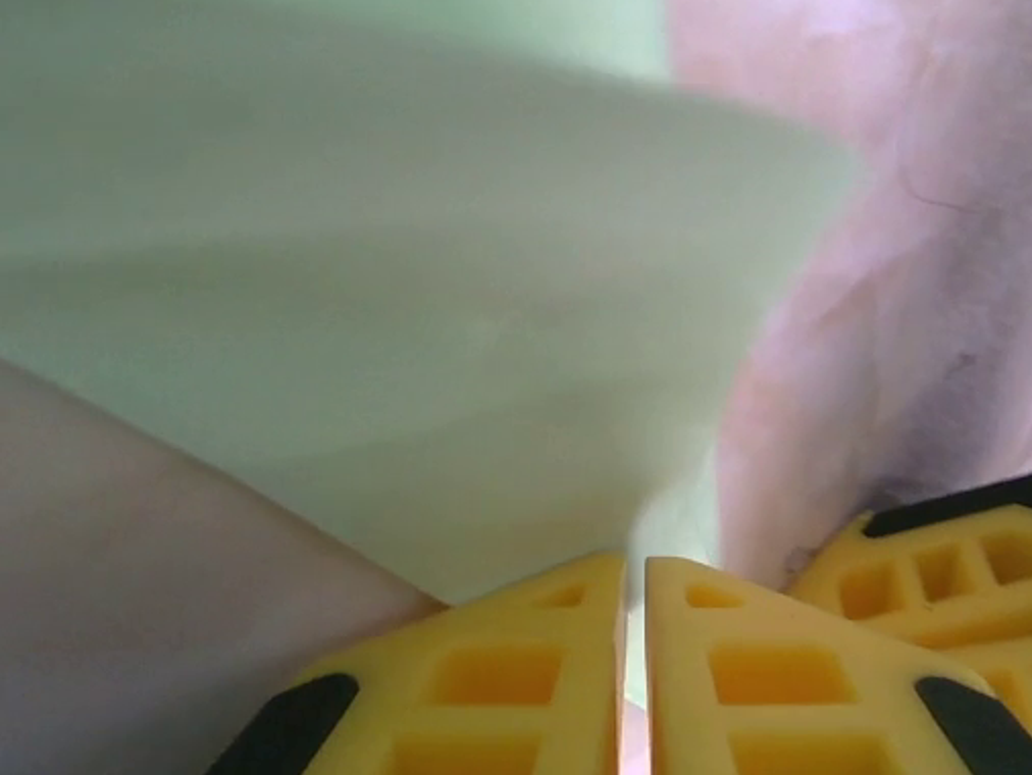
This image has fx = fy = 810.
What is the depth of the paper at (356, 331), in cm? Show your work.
Actual span ≈ 3.9 cm
Edges: (312, 520), (425, 37)
Span in the image = √((425 - 312)² + (520 - 37)²) = 496 px
Depth = focal length × actual span / span in the image = 810 × 3.9 / 496 = 6.4 cm
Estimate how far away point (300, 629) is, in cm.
6.8
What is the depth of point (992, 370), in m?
0.171
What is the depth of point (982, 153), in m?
0.131
